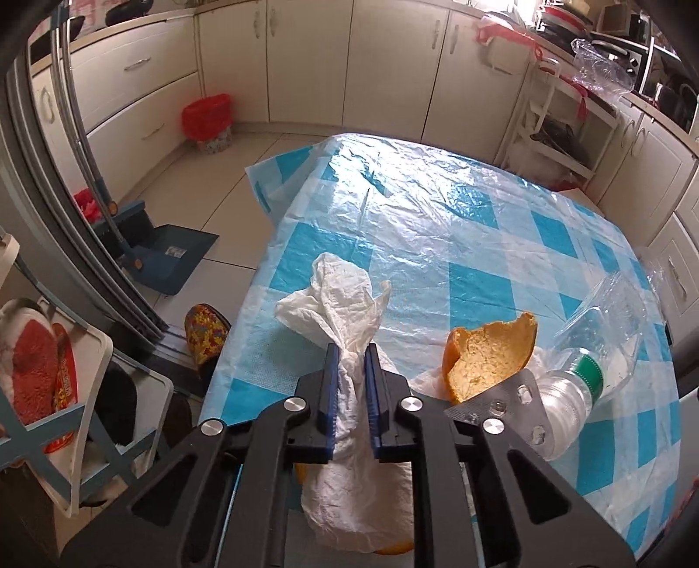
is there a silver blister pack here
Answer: yep
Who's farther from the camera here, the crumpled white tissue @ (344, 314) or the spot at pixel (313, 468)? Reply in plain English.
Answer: The crumpled white tissue @ (344, 314) is the farther one.
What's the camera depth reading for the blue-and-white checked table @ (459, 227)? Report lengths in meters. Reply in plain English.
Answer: Roughly 0.204 m from the viewpoint.
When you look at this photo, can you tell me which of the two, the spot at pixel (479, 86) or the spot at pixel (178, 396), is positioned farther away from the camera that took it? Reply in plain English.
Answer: My answer is the spot at pixel (479, 86).
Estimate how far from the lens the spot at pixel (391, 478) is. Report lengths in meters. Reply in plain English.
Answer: I'd estimate 0.085 m.
